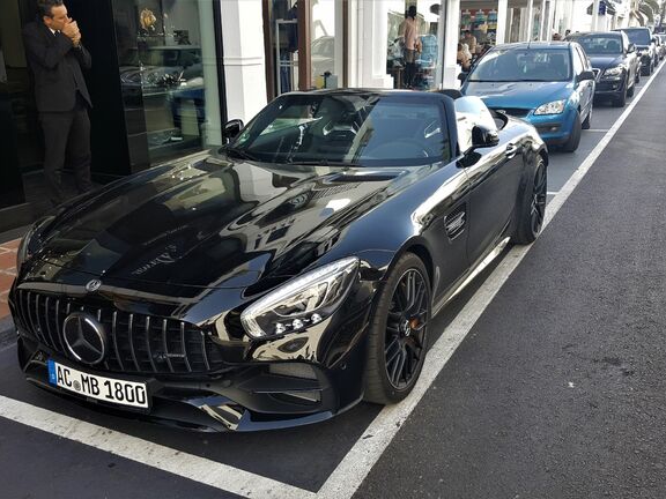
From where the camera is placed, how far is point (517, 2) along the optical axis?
92.3 ft

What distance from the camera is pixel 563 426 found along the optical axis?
9.82 feet

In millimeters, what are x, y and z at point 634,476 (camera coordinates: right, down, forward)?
(1225, 925, 2634)

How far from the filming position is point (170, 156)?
28.3ft

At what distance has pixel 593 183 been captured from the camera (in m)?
8.01

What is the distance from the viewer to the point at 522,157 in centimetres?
507

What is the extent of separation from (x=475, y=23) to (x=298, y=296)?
84.8 feet

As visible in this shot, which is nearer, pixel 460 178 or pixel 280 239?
pixel 280 239

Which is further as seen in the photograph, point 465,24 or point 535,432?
point 465,24

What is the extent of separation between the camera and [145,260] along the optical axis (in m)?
2.76

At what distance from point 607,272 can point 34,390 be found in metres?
4.07

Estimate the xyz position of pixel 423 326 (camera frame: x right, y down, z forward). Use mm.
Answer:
(463, 392, 3294)

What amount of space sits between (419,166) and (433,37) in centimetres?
1246

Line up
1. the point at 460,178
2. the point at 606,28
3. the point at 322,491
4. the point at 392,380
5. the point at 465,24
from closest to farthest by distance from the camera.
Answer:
the point at 322,491 < the point at 392,380 < the point at 460,178 < the point at 465,24 < the point at 606,28

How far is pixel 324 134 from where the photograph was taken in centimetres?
417

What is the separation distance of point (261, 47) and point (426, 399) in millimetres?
6799

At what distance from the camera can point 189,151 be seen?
8.92 metres

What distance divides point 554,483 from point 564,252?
10.5 feet

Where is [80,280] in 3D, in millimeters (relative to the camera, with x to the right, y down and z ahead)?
(-1072, 130, 2733)

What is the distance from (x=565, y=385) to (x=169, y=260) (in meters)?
2.12

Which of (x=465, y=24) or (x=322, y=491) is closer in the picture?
(x=322, y=491)

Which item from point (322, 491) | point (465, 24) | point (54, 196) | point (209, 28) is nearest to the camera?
point (322, 491)

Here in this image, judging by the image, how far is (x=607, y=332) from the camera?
398cm
